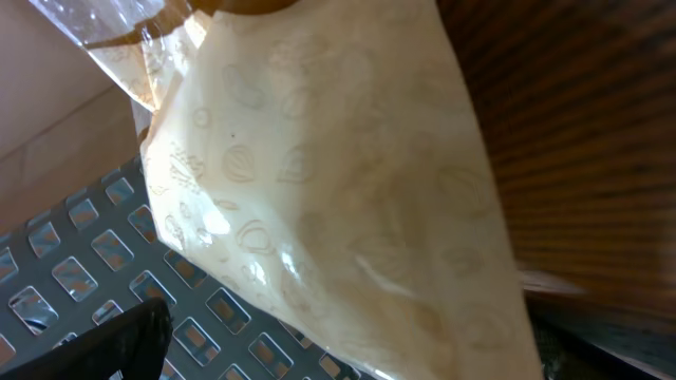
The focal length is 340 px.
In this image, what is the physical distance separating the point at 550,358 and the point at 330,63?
7.5 cm

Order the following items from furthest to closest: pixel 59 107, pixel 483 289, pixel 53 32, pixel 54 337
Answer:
pixel 59 107 → pixel 53 32 → pixel 54 337 → pixel 483 289

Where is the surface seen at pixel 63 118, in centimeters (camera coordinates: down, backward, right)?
(-11.0, -53.3, -42.5)

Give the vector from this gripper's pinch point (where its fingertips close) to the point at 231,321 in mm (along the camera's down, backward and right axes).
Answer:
(42, -104, -60)

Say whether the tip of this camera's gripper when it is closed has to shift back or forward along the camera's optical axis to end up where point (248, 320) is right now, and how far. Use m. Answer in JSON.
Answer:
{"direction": "forward", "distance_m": 0.107}

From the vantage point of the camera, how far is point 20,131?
494 mm

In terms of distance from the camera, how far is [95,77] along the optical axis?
51.1cm

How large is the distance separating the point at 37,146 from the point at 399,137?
0.663m

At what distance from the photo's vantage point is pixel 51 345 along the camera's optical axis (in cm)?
17.4

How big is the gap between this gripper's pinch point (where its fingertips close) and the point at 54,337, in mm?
171

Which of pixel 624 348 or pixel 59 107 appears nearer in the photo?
pixel 624 348

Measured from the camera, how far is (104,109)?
0.550 meters

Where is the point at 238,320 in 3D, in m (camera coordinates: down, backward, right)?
(0.077, -0.200, -0.057)

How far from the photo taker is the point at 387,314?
0.063 metres

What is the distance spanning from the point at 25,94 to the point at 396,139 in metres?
0.586

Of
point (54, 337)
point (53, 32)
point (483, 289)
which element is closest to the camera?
point (483, 289)

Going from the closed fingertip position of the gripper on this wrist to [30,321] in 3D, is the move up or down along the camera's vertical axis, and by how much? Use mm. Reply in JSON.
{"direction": "down", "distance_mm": 34}

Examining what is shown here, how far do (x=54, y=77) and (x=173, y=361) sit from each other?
1.537 feet

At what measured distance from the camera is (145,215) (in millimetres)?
203

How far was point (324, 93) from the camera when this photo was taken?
0.061 meters

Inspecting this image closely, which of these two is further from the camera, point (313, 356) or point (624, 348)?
point (313, 356)

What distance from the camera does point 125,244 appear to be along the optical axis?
0.197 m

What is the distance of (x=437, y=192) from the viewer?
0.184 feet

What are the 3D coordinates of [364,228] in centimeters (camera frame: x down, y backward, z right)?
(0.7, -6.1, 0.5)

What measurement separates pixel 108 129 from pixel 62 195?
12.3cm

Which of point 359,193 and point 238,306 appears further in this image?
point 238,306

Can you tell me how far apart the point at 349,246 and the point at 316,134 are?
21mm
